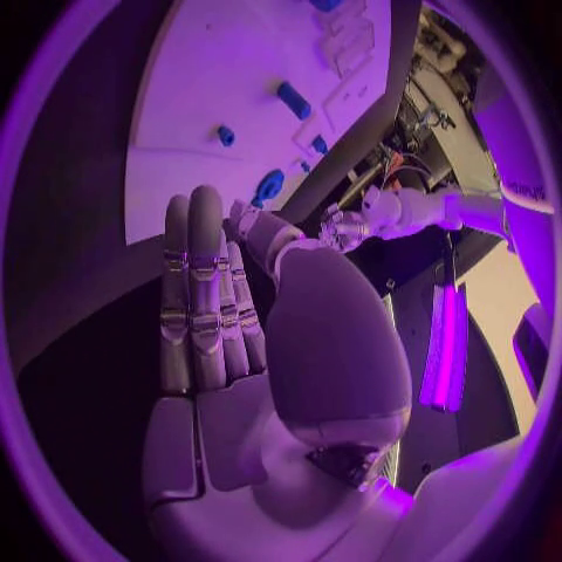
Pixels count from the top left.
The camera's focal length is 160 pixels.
- the spot at pixel (402, 150) range from camera: 0.476 m
- camera range gap the spot at pixel (322, 169) over the spot at pixel (276, 155): 0.189 m
- the spot at pixel (341, 150) distance from lens: 0.376 m
- the spot at pixel (310, 124) z-depth: 0.203 m
